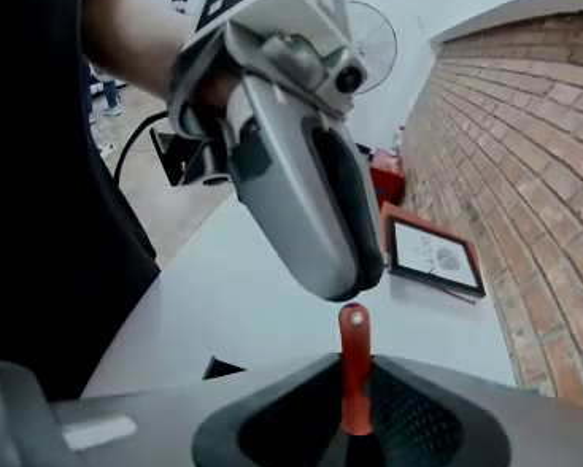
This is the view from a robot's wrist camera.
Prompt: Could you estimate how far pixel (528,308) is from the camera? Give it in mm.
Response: 287 mm

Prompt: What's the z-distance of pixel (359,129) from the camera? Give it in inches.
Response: 98.6 in

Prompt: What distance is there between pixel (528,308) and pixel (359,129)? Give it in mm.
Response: 2609 mm

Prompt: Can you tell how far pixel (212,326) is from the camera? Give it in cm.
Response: 29.5 cm

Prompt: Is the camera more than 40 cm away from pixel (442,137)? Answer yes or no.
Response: yes

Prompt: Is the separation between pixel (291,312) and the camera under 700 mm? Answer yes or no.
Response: yes

